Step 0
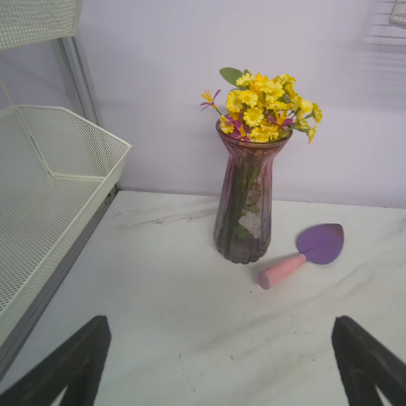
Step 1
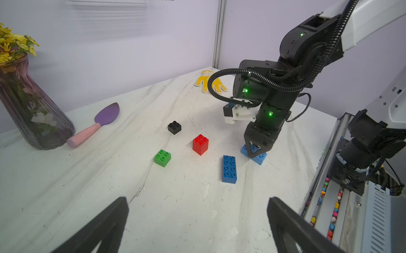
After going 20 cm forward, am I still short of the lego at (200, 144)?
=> Yes.
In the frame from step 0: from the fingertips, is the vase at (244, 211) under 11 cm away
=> No.
